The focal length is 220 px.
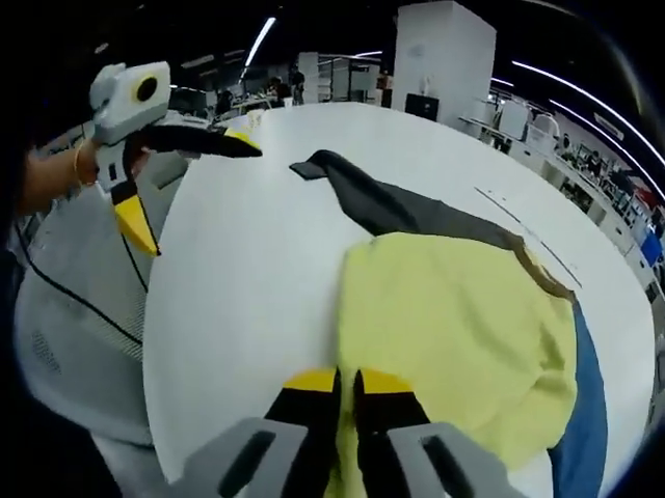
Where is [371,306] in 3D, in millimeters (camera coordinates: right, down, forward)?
(23, 33, 180)

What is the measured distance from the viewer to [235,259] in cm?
22.6

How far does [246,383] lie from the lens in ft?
0.458

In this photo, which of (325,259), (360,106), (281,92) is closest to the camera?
(325,259)

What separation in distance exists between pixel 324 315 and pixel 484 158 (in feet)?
2.379

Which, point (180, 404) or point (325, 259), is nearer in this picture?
point (180, 404)

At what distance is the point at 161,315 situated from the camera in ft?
0.563

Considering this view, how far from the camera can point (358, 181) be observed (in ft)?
1.069

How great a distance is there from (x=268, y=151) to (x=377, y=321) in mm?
499

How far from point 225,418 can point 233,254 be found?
6.91 inches

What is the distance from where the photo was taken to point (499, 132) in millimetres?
1502

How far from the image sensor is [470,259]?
0.222 m

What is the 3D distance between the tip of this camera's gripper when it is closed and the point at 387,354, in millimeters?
35

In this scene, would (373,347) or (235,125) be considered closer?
(373,347)

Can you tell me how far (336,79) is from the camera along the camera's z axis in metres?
4.533

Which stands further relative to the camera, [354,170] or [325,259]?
[354,170]

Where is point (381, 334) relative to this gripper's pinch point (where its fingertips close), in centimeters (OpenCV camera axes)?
(1.9, -0.3, 3.6)

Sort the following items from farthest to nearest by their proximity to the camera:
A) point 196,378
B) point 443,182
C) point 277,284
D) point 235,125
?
point 235,125 → point 443,182 → point 277,284 → point 196,378

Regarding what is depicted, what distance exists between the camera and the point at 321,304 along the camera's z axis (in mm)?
190

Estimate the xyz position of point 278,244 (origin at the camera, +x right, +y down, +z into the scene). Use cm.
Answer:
(-7.3, -2.6, 24.2)

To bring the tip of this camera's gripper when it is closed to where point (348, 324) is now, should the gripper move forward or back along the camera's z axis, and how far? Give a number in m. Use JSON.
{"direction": "forward", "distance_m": 0.040}

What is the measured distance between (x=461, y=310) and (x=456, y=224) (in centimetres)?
14.4

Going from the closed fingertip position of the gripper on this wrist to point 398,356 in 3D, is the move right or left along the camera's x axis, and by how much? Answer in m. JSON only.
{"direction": "right", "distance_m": 0.030}

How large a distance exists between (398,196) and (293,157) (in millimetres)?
272

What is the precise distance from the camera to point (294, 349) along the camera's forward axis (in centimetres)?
16.2

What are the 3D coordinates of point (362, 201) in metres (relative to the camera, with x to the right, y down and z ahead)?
(0.026, -0.091, 0.294)

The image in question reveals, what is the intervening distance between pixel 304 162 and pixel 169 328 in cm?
37.2
